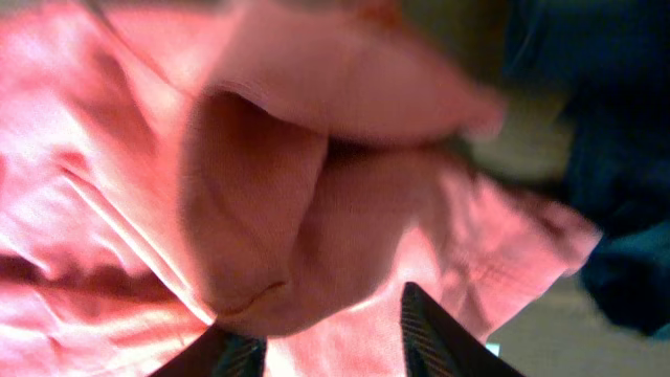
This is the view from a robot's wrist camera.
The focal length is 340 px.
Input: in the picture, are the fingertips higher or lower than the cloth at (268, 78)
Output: lower
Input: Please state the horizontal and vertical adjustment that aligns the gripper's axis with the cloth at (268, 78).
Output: left 26mm, then up 54mm
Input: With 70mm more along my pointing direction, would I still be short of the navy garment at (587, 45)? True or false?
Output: false
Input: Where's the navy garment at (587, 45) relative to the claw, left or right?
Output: right
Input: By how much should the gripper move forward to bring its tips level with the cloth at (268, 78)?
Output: 72mm
